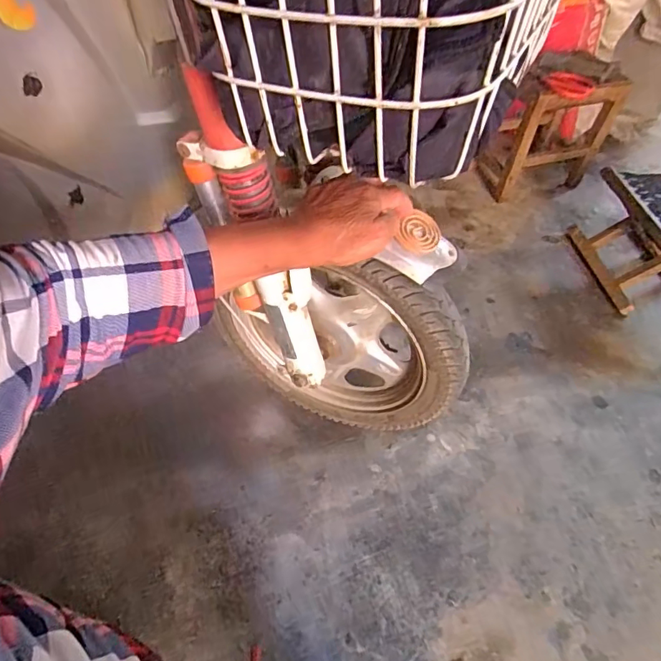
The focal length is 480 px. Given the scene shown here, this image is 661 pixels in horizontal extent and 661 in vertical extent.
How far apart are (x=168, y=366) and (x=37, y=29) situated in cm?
59.8

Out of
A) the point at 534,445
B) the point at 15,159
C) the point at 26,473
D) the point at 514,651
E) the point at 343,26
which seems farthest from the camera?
the point at 534,445

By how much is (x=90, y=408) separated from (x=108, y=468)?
4.59 inches

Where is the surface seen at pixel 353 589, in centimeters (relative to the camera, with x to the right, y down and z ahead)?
(3.4, 38.0, 70.8)

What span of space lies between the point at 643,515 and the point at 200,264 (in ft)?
2.743

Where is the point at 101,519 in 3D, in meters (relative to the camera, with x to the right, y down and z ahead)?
(-0.349, 0.289, 0.737)

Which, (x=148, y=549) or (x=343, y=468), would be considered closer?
(x=148, y=549)

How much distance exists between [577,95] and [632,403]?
2.229 feet

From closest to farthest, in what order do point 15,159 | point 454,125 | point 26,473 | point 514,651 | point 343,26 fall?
point 343,26
point 454,125
point 15,159
point 514,651
point 26,473

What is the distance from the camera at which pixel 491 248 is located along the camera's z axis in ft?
3.918

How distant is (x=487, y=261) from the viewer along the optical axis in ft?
3.787

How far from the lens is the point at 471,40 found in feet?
0.878

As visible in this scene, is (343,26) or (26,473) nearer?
(343,26)

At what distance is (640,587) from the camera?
735 mm

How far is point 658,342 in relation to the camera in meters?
1.033

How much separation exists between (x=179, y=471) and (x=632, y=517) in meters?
0.756

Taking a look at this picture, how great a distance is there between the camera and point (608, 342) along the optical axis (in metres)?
1.022

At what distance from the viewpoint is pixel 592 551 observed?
2.494 ft

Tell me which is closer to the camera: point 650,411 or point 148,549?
point 148,549

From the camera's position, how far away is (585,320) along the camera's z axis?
1058 mm

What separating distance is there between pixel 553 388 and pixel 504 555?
13.61 inches

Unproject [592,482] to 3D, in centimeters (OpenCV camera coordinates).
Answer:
(45.1, 26.2, 83.1)

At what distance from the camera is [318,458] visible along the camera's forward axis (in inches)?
32.79
